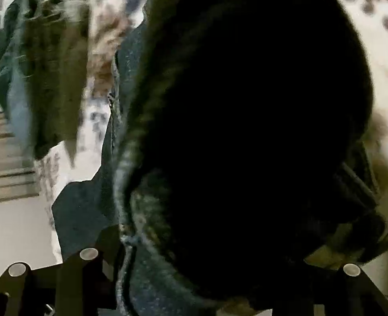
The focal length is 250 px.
1. Depth estimate for the pants at (169, 304), please. Roughly is fine.
6 centimetres.
2. Can you tell how far the spot at pixel (138, 305) is from the camera? Roughly is fine.
6 centimetres.
3. So how far away from us is the spot at pixel (81, 284) in this picture? Roughly is fine.
6 centimetres.
4. Roughly how far is the spot at pixel (103, 252) from the pants at (169, 304) in the actual scene? Roughly is fine.
3 centimetres.
5. How much distance separates the camera from the spot at pixel (103, 252)? Roughly is fine.
8 centimetres.
6. Is the spot at pixel (66, 294) more than 4 centimetres from where the picture was taken?
Yep.
7. Tell me the distance from the camera to the spot at pixel (344, 180). Roughly is fine.
7 centimetres.
8. Depth estimate for the spot at pixel (56, 288), please. Roughly is fine.
6 centimetres.
